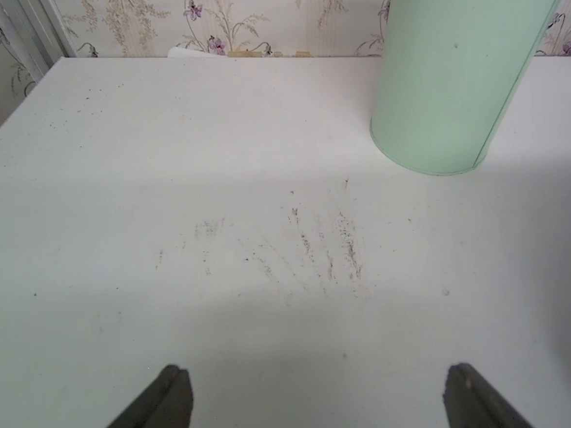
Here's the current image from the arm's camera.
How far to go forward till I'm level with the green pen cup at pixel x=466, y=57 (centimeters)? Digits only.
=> 15.2
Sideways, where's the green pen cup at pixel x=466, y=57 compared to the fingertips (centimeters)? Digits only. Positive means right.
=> +8.9
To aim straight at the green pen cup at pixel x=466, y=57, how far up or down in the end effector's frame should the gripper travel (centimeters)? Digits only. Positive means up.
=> +6.7
